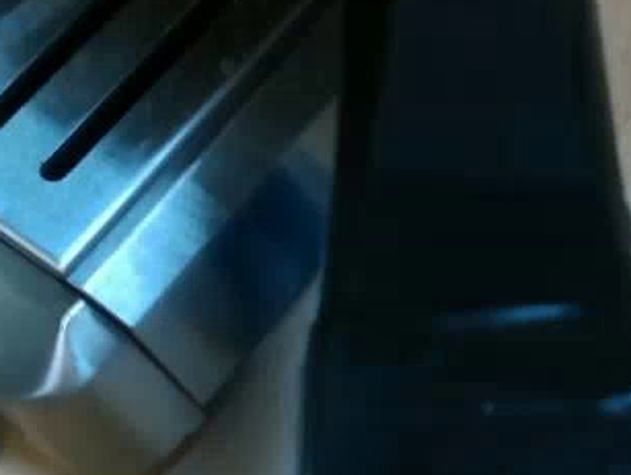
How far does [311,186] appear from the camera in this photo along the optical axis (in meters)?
0.253

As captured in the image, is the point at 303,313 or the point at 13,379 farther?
the point at 303,313

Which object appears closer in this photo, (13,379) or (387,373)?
(387,373)

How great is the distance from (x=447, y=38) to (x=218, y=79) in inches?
5.67

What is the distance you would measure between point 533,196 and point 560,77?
1.1 centimetres

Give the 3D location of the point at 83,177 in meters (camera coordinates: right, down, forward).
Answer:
(-0.041, -0.010, 0.232)

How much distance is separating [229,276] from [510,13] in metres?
0.149

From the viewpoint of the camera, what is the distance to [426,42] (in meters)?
0.099

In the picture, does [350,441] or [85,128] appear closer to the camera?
[350,441]

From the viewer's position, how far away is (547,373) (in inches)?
3.27

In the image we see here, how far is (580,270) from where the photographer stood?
8.7 centimetres

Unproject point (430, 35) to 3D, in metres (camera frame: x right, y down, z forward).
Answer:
(0.009, -0.016, 0.099)

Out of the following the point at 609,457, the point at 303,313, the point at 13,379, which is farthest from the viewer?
the point at 303,313

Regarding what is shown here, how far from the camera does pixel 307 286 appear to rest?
0.911 feet

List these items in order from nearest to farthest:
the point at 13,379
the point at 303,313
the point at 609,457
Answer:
the point at 609,457 → the point at 13,379 → the point at 303,313

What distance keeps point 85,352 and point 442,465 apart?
0.494ft

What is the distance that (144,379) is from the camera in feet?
0.767

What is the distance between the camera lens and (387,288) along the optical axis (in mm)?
87

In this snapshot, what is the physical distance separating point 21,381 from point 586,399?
158 mm

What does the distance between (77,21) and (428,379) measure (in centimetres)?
17.8

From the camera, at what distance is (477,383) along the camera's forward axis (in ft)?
0.272

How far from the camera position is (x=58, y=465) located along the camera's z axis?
0.828 feet

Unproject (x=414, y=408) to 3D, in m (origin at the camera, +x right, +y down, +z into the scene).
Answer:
(0.007, 0.011, 0.082)
